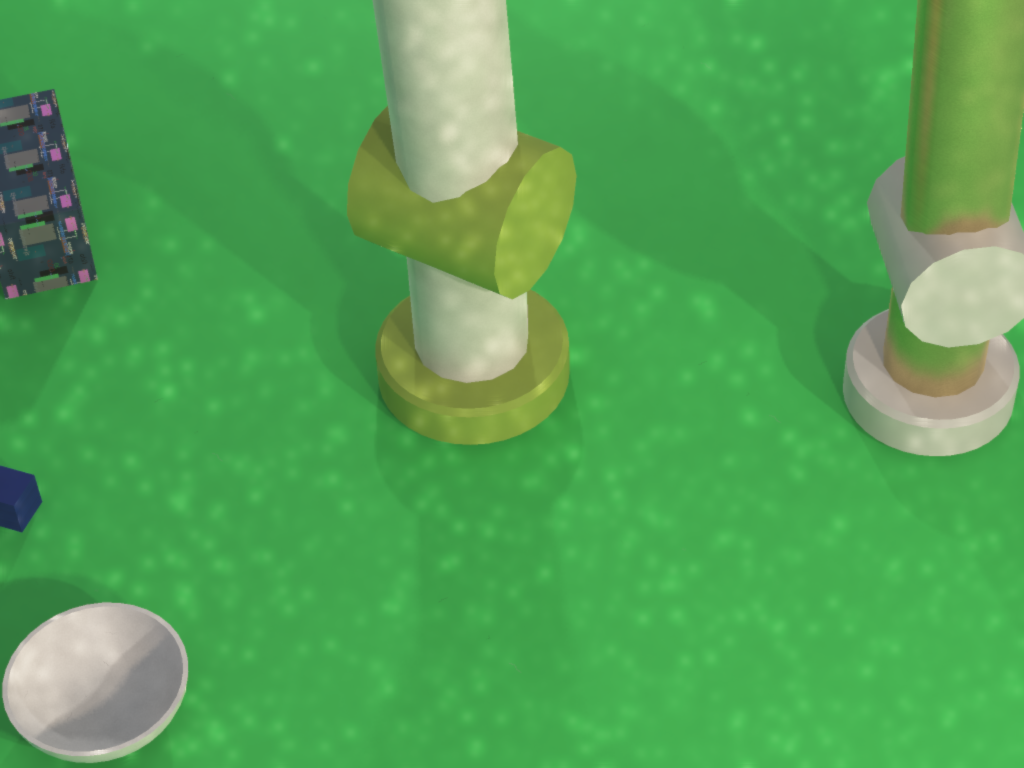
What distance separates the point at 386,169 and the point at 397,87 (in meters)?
0.082

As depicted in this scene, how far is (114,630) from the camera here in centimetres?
131.0

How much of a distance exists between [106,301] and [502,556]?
0.365 m

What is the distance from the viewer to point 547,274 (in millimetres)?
1531

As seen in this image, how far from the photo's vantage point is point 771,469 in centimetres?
140.3

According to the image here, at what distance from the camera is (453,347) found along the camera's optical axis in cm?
139.4

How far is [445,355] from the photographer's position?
140.2cm

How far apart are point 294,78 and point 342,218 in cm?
16.7

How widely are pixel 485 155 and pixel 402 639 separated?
0.980ft

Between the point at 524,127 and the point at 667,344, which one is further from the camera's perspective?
the point at 524,127

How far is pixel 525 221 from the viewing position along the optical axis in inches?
51.56

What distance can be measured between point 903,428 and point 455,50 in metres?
0.400

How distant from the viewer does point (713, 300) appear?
4.950ft

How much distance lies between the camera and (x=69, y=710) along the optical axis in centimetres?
128.8

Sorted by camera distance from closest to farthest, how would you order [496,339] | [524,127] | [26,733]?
[26,733], [496,339], [524,127]

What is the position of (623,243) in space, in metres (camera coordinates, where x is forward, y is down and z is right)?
(1.550, -0.101, 0.080)

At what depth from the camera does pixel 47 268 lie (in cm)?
152.1

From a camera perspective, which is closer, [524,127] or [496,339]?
[496,339]

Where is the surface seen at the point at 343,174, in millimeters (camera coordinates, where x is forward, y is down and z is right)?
(1610, -156, -125)

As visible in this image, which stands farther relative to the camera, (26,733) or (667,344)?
(667,344)

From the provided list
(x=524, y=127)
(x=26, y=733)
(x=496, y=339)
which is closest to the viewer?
(x=26, y=733)

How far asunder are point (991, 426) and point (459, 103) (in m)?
0.420

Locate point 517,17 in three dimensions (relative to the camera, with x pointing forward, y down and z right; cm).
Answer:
(173.0, -29.3, 0.4)
